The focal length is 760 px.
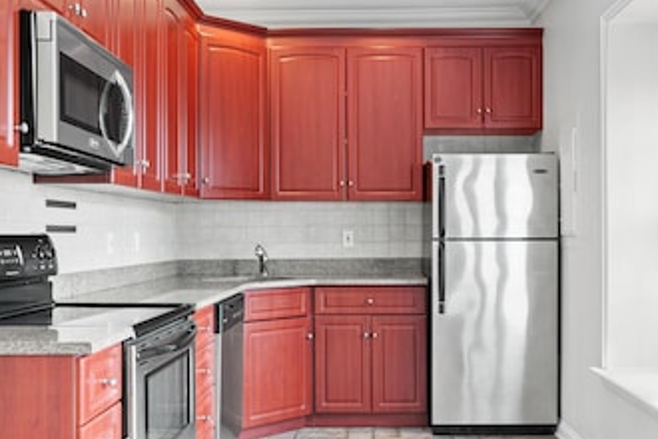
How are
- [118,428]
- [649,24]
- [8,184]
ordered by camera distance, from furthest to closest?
1. [649,24]
2. [8,184]
3. [118,428]

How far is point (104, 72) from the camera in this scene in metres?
2.77

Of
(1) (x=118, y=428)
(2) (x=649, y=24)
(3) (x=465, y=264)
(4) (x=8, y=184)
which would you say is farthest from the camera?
(3) (x=465, y=264)

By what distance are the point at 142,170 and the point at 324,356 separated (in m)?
1.66

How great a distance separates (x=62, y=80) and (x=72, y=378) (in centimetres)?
98

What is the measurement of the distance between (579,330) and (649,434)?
3.56 ft

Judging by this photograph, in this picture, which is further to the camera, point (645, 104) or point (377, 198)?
point (377, 198)

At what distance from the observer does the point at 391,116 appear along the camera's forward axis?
4.82m

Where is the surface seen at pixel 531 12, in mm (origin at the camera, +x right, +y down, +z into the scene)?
(1272, -1292, 4744)

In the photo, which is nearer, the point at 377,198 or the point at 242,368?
the point at 242,368

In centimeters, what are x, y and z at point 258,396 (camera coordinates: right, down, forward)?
(-39, 99, 426)

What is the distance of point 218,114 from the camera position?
15.3 ft

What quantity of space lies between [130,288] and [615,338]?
243 centimetres

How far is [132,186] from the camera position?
3.44 metres

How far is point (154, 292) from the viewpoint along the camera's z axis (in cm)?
372

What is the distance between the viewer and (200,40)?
4.62 metres

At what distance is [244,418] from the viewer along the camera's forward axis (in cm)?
422

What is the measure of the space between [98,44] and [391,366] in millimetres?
2621

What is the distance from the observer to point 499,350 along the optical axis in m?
4.33

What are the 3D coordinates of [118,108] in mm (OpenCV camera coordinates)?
(-794, -418, 2933)

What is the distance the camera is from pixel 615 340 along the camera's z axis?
11.5ft

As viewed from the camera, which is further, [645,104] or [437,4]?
[437,4]

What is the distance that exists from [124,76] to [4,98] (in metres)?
0.85
